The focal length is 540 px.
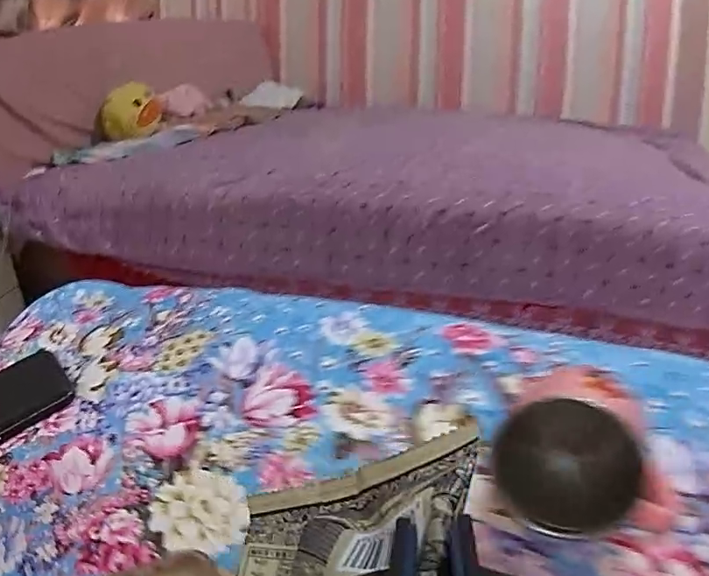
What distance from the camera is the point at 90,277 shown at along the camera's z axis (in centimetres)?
126.6

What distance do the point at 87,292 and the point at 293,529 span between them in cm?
48.8

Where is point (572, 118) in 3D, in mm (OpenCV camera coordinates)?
(1079, -919, 2548)

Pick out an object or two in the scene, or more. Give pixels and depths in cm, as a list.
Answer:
- pink cup (569, 460): 23.3 cm
- printed snack wrapper (333, 561): 12.6 cm

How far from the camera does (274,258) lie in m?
1.061

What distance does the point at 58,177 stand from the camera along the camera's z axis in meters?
1.390

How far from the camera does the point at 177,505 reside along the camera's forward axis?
0.271 meters

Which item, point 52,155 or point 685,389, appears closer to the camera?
point 685,389

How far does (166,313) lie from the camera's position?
46.3 centimetres

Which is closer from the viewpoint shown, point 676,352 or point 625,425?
point 625,425

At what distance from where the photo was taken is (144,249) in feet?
3.846

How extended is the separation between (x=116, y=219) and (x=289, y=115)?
1.425 meters

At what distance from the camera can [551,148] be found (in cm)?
140.3

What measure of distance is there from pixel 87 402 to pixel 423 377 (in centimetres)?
24.7

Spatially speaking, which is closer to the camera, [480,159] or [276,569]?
[276,569]

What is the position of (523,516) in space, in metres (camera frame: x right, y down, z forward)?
(0.083, 0.112, 0.240)

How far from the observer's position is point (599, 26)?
7.633ft

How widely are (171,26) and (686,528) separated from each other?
2641mm
